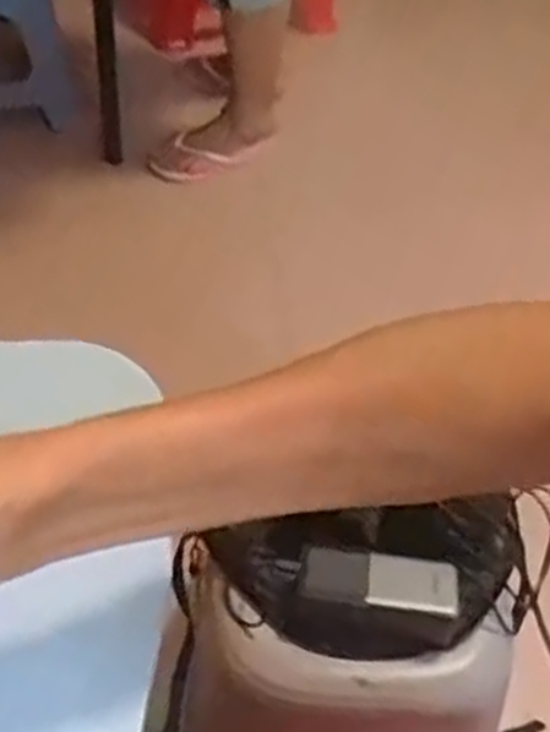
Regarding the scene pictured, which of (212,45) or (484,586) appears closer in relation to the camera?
(484,586)

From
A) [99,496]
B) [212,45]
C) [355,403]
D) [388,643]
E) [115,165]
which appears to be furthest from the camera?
[212,45]

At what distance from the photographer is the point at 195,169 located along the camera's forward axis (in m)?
1.763

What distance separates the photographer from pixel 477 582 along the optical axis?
2.650ft

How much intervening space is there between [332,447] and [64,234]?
1.767 m

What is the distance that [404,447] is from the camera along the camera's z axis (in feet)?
0.990

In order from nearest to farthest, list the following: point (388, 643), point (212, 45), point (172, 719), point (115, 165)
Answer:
point (388, 643) → point (172, 719) → point (115, 165) → point (212, 45)

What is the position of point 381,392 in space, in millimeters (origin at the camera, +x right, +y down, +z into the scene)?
(34, 8, 300)

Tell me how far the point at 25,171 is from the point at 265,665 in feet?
4.298

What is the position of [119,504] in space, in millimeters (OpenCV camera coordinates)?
(-46, 41, 275)

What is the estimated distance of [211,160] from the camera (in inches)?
70.16

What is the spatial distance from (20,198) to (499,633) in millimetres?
1355

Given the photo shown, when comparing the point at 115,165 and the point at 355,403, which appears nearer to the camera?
the point at 355,403

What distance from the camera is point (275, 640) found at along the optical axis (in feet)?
2.577

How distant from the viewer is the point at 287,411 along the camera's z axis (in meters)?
0.290

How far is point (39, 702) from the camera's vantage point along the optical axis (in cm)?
33.6

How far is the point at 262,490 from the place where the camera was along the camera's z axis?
296 millimetres

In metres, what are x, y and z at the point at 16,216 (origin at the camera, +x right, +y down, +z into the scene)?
(-0.520, -0.302, 1.860)

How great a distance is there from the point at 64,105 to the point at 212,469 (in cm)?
160.5

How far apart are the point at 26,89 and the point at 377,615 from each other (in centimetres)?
132.7

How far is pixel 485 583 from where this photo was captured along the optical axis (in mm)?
806

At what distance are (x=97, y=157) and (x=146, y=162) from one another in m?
0.104
